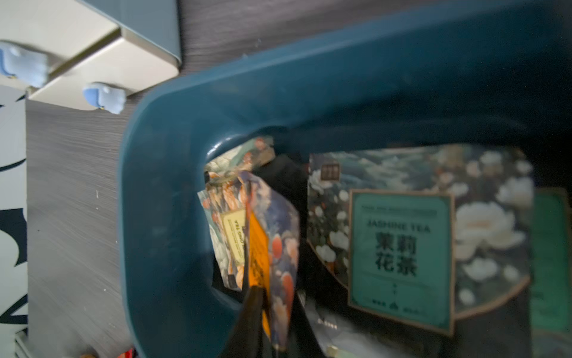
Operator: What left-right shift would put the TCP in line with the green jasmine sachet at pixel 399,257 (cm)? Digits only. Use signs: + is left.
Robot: -5.0
